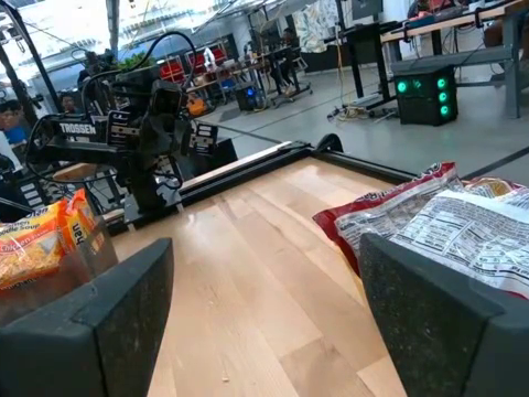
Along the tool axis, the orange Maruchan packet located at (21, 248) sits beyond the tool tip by 307 mm.
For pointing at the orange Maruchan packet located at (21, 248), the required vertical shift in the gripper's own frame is down.
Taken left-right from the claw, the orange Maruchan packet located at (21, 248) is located 277 mm to the left.
